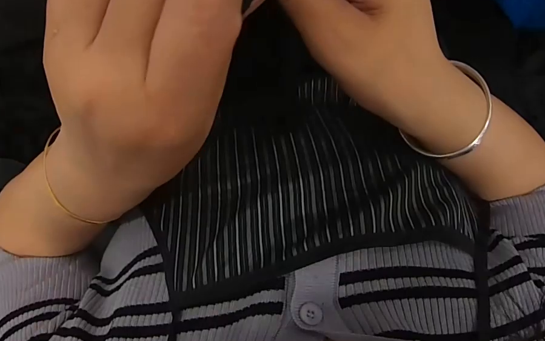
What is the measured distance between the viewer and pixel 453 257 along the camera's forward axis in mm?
200

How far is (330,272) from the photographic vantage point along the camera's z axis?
0.193 metres

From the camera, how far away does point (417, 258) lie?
198 mm

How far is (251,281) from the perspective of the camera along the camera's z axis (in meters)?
0.193

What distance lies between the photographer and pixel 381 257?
20.1cm

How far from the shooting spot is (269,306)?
18.5 centimetres

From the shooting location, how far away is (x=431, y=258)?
7.80 inches
